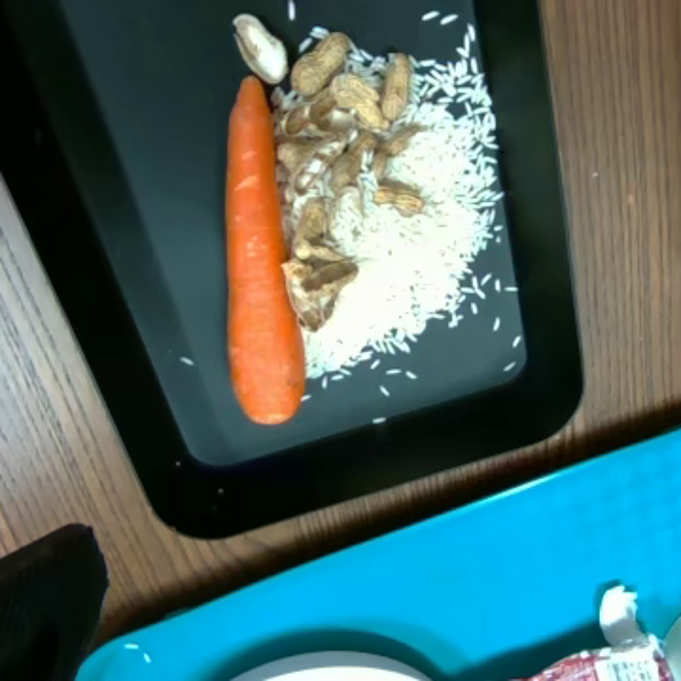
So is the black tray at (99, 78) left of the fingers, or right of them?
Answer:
Confirmed: left.
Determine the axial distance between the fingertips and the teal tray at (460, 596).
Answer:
Roughly 17.6 cm ahead of the tips.
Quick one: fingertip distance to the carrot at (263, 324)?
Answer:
I'd put it at 15.9 cm.
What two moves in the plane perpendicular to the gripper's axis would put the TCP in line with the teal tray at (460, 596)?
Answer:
In the end effector's frame, pointing the fingers straight at the teal tray at (460, 596) calls for a shift of 3.5 cm to the right and 20.8 cm down.
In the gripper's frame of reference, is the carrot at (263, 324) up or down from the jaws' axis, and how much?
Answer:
In the gripper frame, the vertical correction needed to align with the carrot at (263, 324) is 2.7 cm down.
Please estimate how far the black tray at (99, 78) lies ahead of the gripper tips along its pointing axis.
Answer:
About 17.3 cm.
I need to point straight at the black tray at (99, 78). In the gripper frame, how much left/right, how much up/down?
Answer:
It's 11.0 cm to the left and 6.1 cm up.
